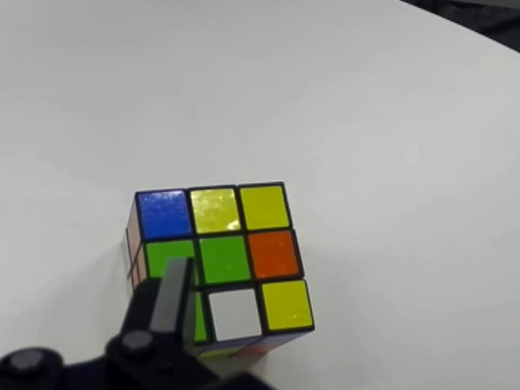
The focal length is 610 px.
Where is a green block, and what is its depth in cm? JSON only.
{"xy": [224, 250], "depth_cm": 20.1}
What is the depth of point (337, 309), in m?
0.26
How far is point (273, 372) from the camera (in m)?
0.24
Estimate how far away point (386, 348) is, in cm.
26.1
